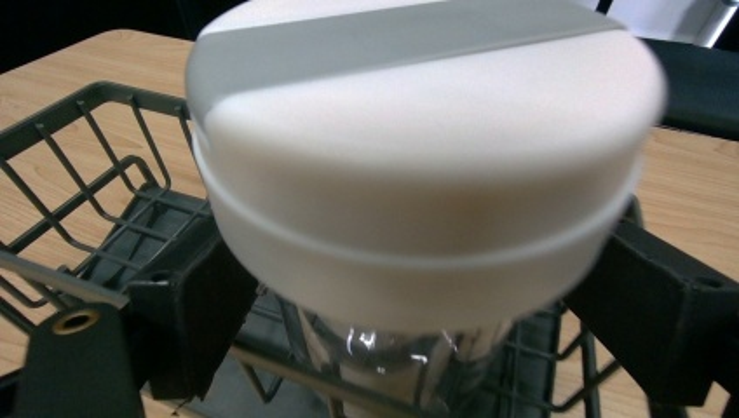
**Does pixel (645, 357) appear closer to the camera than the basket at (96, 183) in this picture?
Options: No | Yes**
Yes

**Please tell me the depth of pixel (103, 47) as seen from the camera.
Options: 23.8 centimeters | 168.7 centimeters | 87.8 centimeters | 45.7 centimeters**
45.7 centimeters

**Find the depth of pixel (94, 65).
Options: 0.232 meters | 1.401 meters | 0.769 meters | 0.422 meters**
0.422 meters

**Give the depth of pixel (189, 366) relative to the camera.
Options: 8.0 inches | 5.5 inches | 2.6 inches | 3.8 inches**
2.6 inches

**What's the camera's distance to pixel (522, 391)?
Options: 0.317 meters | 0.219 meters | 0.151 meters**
0.151 meters

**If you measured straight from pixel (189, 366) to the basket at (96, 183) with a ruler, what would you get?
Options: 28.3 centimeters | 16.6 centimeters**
16.6 centimeters

